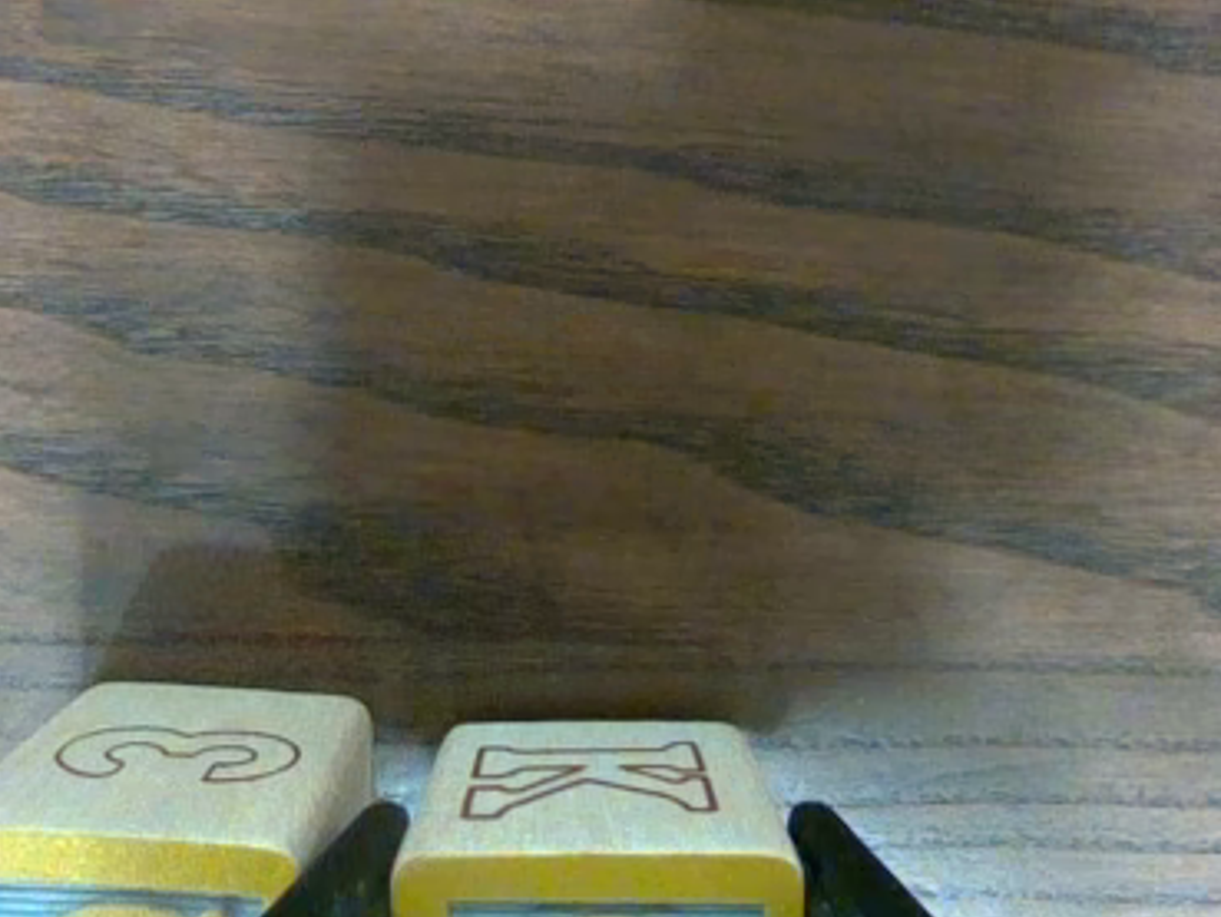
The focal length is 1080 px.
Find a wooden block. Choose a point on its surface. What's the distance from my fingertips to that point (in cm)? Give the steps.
Where the fingertips would meet: pixel (569, 867), depth ≈ 9.5 cm
Wooden block: pixel (597, 868), depth ≈ 7.6 cm
Forward = object depth - fingertip depth = 7.6 - 9.5 = -1.9 cm
Right of the fingertips ≈ 0.2 cm
Down from the fingertips ≈ -0.7 cm
Total distance = sqrt(forward^2 + right^2 + down^2) = sqrt((-1.9)^2 + 0.2^2 + (-0.7)^2) = 2.0 cm
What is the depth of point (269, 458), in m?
0.10
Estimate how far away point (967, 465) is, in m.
0.10
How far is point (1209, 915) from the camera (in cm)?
11.4
